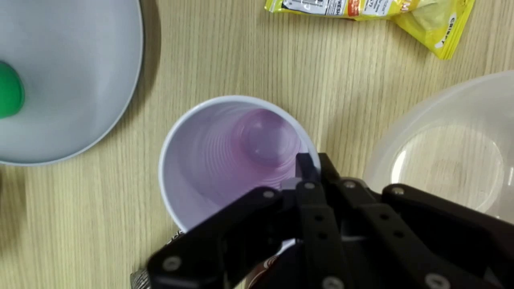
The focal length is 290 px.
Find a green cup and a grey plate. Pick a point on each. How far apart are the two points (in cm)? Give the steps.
Green cup: pixel (11, 85), depth ≈ 27.4 cm
Grey plate: pixel (72, 40), depth ≈ 27.9 cm
Offset across the image ≈ 6.9 cm
Depth offset = 27.9 - 27.4 = 0.5 cm
Total distance = √(offset across the image² + depth offset²) = √(6.9² + 0.5²) = 6.9 cm
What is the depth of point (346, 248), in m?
0.092
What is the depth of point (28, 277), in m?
0.340
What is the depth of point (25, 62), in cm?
28.7
